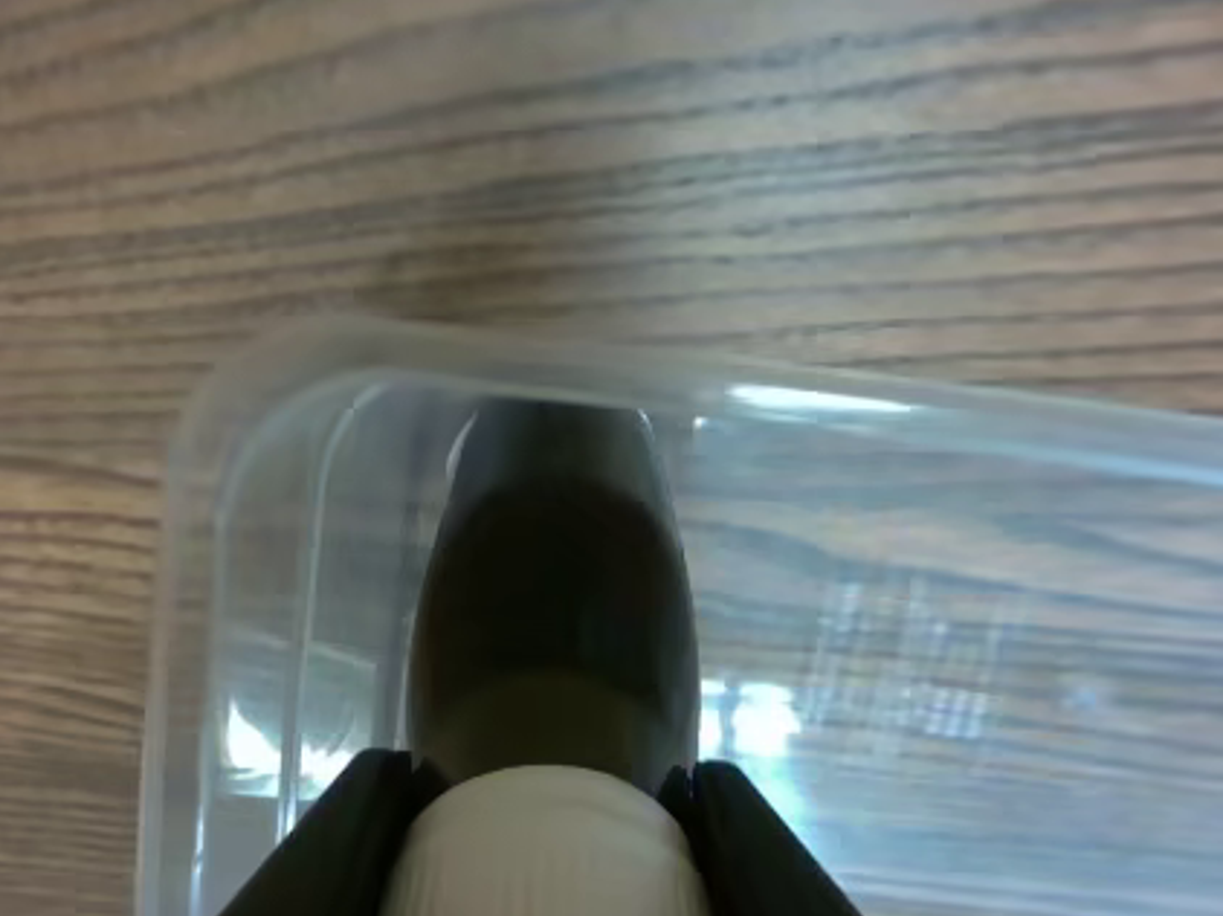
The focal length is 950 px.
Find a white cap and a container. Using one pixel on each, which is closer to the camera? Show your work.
White cap: at (549, 891), depth ≈ 6.8 cm
Container: at (1082, 621), depth ≈ 19.9 cm
Compare the depths: 6.8 < 19.9
Closer: white cap
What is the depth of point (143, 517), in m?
0.204
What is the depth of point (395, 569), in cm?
19.8
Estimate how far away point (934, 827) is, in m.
0.210
